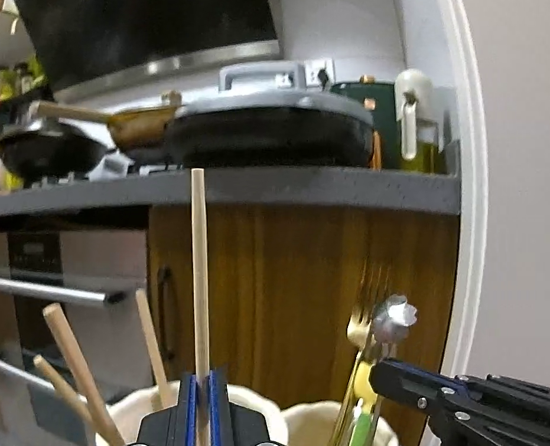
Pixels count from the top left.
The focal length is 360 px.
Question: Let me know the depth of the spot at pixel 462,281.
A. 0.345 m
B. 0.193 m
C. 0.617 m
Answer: A

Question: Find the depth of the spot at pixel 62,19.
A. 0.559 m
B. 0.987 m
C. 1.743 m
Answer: B

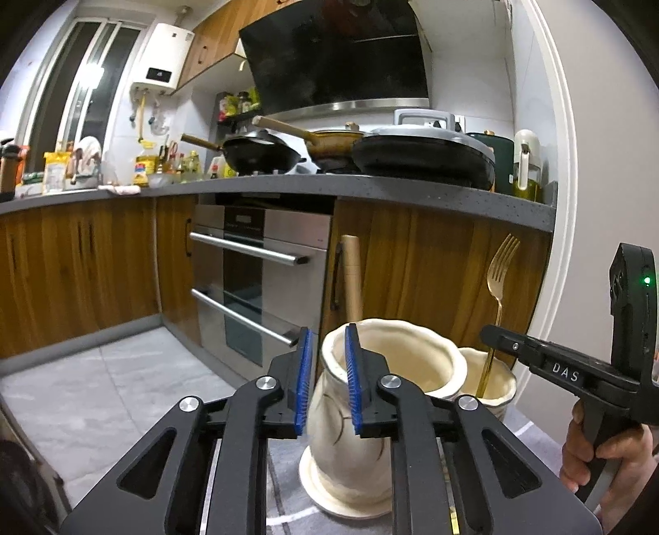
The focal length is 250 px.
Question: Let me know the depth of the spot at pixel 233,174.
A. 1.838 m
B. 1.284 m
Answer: B

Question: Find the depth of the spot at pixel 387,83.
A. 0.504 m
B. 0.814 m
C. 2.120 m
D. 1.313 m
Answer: B

